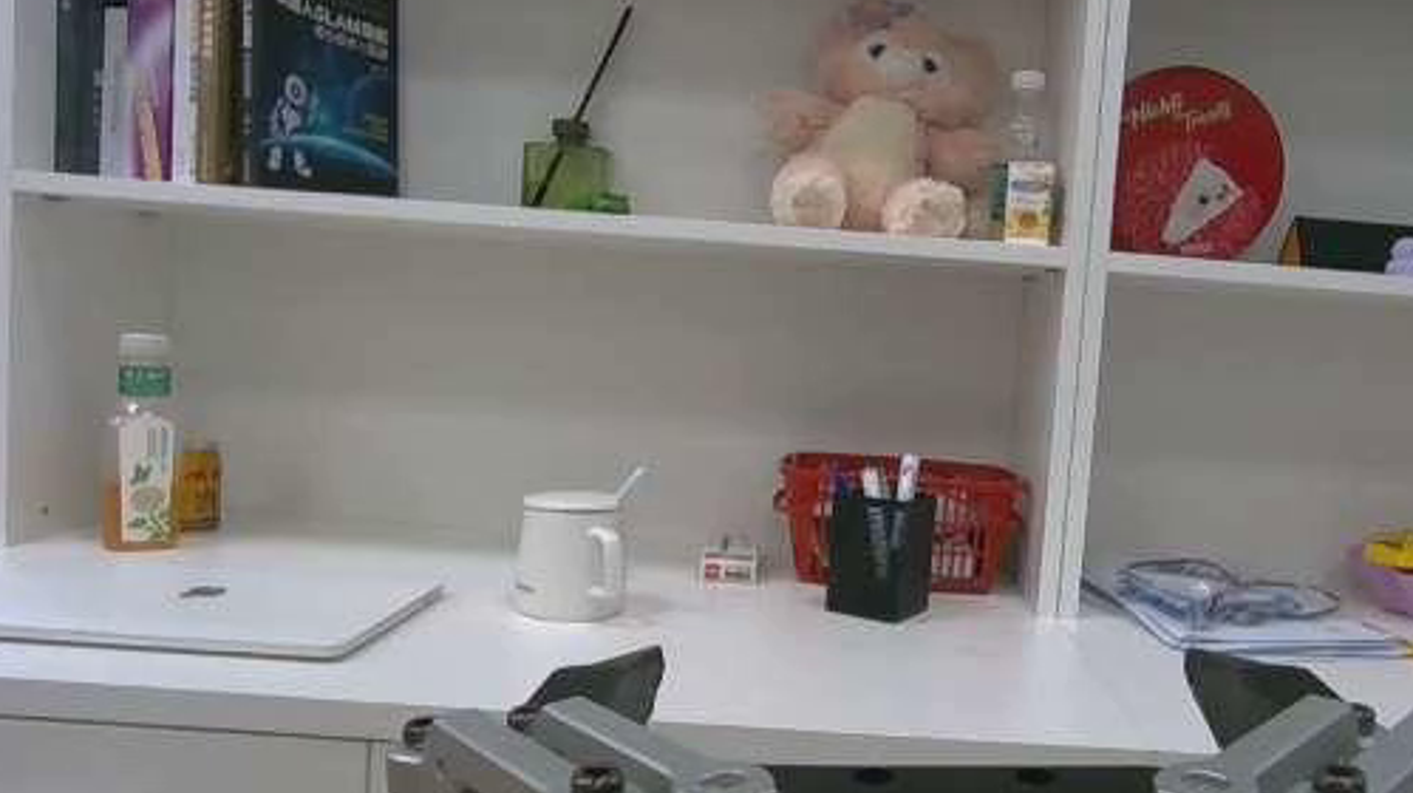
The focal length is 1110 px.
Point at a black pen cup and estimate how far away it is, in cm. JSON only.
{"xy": [882, 550], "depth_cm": 98.3}
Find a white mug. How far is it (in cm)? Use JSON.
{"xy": [570, 556], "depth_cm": 90.4}
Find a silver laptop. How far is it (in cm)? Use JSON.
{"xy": [193, 604], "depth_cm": 82.7}
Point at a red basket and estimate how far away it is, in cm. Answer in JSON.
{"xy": [958, 525], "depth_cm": 110.4}
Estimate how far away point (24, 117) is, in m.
1.00
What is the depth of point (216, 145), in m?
1.04
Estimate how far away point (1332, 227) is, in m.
1.17
